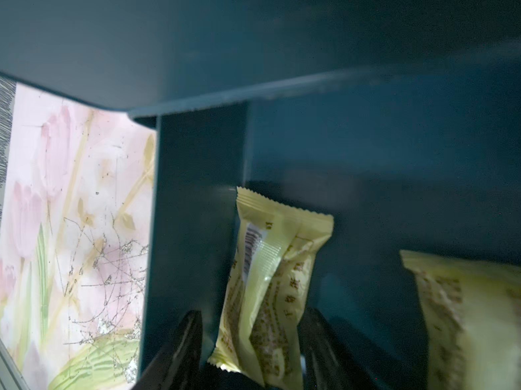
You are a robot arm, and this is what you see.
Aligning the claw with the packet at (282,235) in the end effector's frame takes 1.4 cm to the right and 3.1 cm up.
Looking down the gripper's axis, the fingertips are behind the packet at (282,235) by 1.6 cm.
